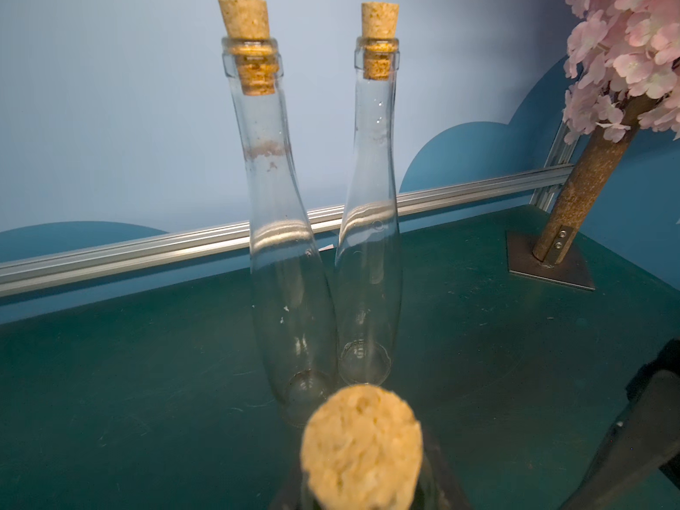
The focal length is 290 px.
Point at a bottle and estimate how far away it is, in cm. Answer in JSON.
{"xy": [295, 328], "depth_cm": 22.5}
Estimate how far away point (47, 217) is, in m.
0.38
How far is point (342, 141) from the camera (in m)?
0.48
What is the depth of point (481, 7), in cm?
45.4
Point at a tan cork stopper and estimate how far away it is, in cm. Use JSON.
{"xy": [361, 454], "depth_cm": 7.0}
